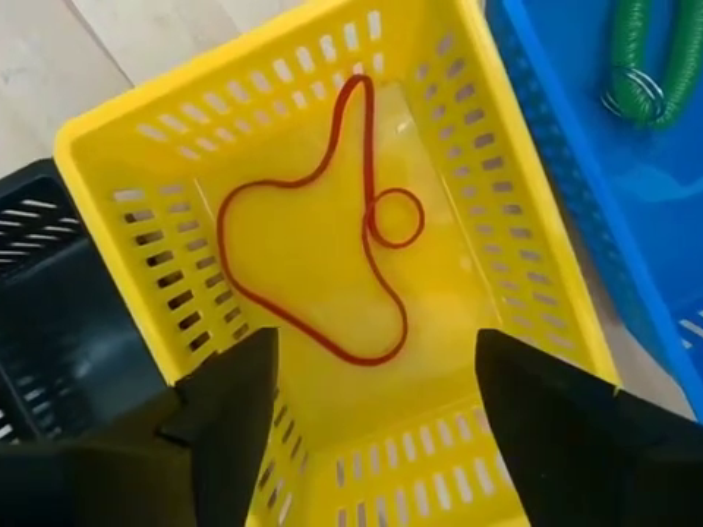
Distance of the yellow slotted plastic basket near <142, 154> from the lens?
6 inches

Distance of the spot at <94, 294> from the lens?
7 inches

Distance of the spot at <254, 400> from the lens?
3 inches

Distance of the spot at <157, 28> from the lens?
7 inches

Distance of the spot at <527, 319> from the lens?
6 inches

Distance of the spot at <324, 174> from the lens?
7 inches

